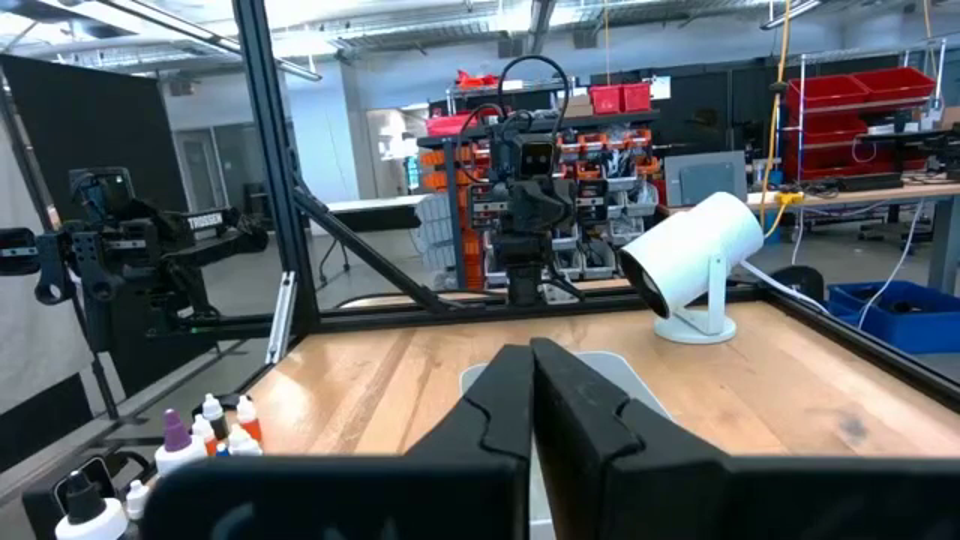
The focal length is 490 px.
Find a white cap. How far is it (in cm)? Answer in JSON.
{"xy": [212, 405], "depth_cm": 49.8}
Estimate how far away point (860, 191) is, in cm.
219.7
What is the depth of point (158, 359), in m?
2.64
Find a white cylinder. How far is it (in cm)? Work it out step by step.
Location: (665, 264)
Opposite edges: (636, 288), (751, 212)
Apparent span = sqrt((751 - 636)**2 + (288 - 212)**2) = 138 px
Real span ~ 16.9 cm
Distance from the camera = focal length * real span / apparent span = 490 * 16.9 / 138 = 60.0 cm
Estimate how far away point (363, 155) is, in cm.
468.0
